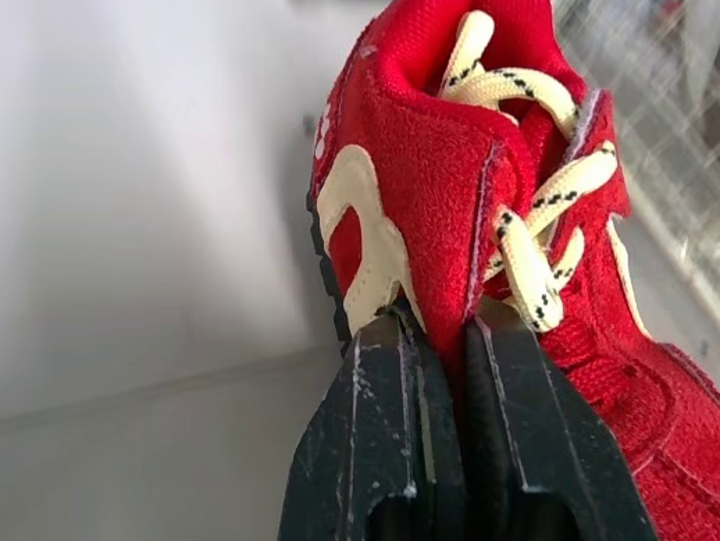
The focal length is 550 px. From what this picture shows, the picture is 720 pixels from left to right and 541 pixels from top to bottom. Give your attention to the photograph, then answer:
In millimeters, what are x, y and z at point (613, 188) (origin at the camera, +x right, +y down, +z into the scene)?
(47, -15, 100)

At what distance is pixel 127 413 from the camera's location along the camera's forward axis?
111 millimetres

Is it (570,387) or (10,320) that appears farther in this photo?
(10,320)

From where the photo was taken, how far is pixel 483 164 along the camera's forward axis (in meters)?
0.084

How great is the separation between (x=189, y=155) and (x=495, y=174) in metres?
0.095

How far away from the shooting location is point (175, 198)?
14.1cm

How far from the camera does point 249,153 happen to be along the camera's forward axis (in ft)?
0.512

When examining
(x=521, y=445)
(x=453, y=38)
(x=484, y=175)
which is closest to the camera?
(x=521, y=445)

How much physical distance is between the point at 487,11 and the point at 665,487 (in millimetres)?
98

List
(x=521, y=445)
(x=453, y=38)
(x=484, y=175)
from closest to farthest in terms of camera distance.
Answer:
1. (x=521, y=445)
2. (x=484, y=175)
3. (x=453, y=38)

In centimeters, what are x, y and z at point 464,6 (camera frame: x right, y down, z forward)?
(2.3, -5.7, 11.8)

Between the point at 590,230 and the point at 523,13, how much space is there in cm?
5.0

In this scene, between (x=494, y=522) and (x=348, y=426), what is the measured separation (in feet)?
0.065

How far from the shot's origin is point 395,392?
6.5 centimetres

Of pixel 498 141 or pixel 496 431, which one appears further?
pixel 498 141

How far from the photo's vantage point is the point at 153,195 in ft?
0.459

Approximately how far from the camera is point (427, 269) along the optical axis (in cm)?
8.3

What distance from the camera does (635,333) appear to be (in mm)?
110

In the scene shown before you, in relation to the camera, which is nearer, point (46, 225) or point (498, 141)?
point (498, 141)

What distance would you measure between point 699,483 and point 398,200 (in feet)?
0.218

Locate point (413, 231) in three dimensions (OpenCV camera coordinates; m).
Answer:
(0.009, -0.006, 0.087)

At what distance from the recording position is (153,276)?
12.9 cm

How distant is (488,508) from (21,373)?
0.094m
